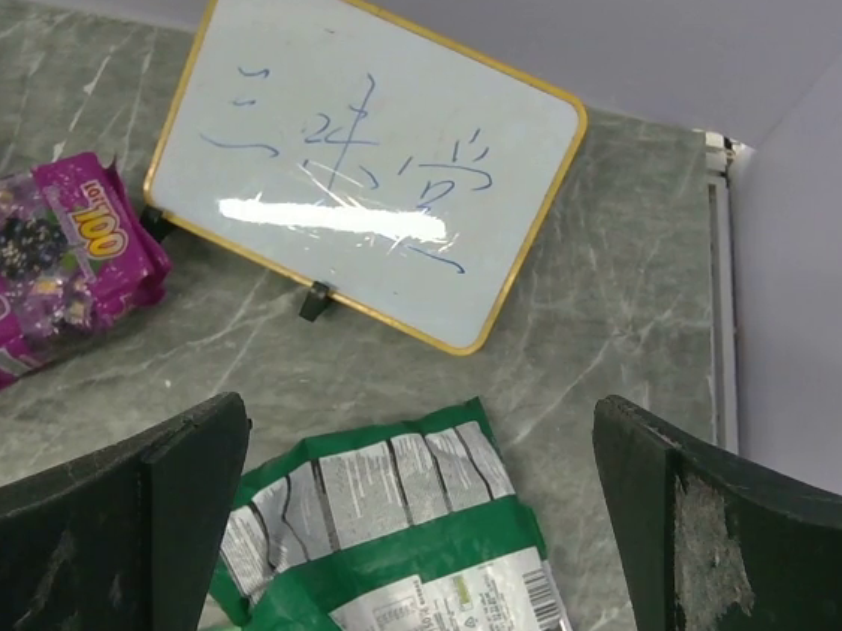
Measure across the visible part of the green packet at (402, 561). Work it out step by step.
Physical size ~ 20.4 cm
Opposite edges: (220, 605), (539, 529)
Size in the image = sqrt((539 - 220)**2 + (605 - 529)**2) = 328 px
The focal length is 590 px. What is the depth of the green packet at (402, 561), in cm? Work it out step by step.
Depth = focal length * physical size / size in the image = 590 * 20.4 / 328 = 36.7 cm
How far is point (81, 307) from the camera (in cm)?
41.5
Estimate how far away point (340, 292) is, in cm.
46.4
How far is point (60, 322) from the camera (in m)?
0.410
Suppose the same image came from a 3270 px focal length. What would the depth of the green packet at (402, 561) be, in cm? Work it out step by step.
Depth = focal length * physical size / size in the image = 3270 * 20.4 / 328 = 203.4 cm
